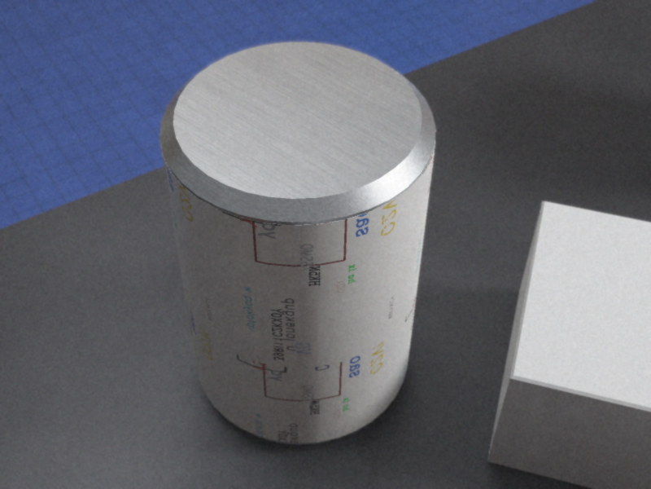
The camera depth at the can at pixel (299, 233) is 9 inches.
The camera depth at the spot at pixel (98, 67) is 64 inches.
The camera depth at the spot at pixel (375, 204) is 9 inches.
The camera depth at the spot at pixel (336, 121) is 9 inches.
The camera depth at the spot at pixel (263, 81) is 10 inches.
The camera depth at the spot at pixel (559, 417) is 10 inches.
Of the pair the spot at pixel (631, 212) and the spot at pixel (418, 154), the one farther out is the spot at pixel (631, 212).
Straight-line distance, the spot at pixel (631, 212) to the can at pixel (299, 233): 8 inches.
